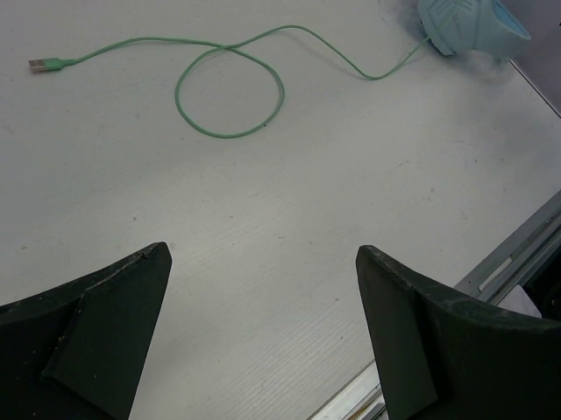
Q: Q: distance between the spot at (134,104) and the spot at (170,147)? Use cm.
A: 6.5 cm.
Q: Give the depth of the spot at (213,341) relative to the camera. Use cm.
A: 31.4 cm.
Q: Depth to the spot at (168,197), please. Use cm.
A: 35.1 cm.
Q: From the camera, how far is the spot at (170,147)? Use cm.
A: 37.0 cm.
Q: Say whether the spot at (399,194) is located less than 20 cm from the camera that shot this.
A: No.
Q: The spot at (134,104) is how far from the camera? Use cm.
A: 37.7 cm.
